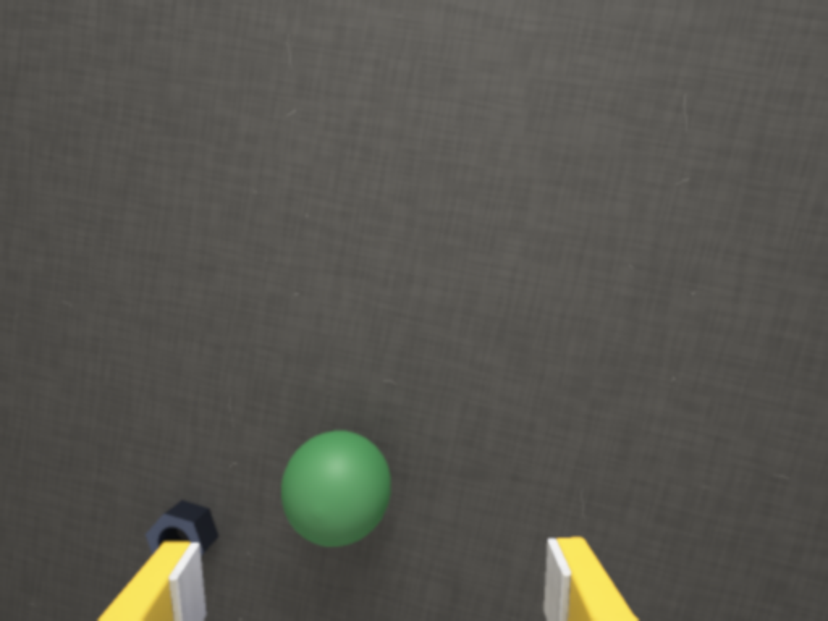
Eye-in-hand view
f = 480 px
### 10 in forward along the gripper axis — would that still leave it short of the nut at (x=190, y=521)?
No.

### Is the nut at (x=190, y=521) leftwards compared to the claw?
Yes.

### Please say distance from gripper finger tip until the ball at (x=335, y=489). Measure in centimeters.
Approximately 13.2 cm.

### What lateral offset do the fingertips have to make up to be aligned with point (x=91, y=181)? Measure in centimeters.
It comes to 21.3 cm left.

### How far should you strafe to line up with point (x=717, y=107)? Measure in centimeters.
Around 18.8 cm right.

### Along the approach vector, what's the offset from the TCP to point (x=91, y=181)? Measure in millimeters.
About 231 mm along the axis.

